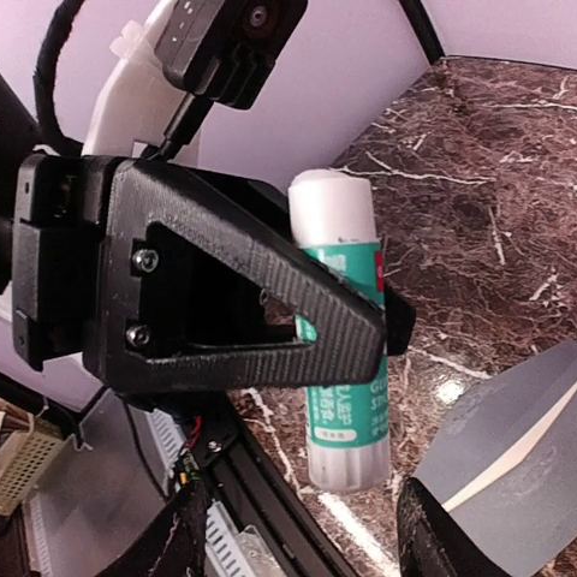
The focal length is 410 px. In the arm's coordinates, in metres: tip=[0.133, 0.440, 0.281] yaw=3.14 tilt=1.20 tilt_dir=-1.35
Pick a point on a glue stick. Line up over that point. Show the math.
Glue stick: at (331, 203)
Spot straight below the gripper: (320, 503)
Error right in the image: about 0.028 m
Error up in the image: about 0.058 m
Image right, in the arm's axes = (cos(yaw), sin(yaw)) = (cos(3.14), sin(3.14)) = (-1.000, 0.002)
Image up, in the arm's axes = (-sin(yaw), cos(yaw)) = (-0.002, -1.000)
Move = error right * image right + error up * image up = 0.028 * (-1.000, 0.002) + 0.058 * (-0.002, -1.000) = (-0.028, -0.058) m
Goal = tip + move = (0.133, 0.440) + (-0.028, -0.058) = (0.105, 0.382) m
Distance to move = sqrt((-0.028)^2 + (-0.058)^2) = 0.064 m
Already lined up (within 0.02 m)? 0.064 >= 0.02, so no
